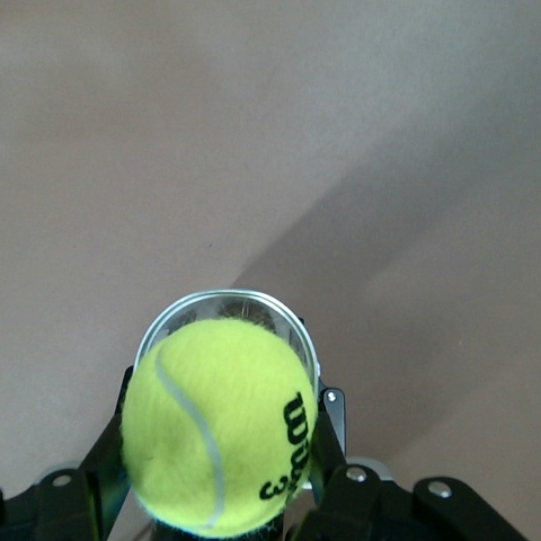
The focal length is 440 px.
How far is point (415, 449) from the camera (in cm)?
38.4
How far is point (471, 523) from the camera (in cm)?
9.2
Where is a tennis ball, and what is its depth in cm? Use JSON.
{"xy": [220, 414], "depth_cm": 11.7}
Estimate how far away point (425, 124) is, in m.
0.362
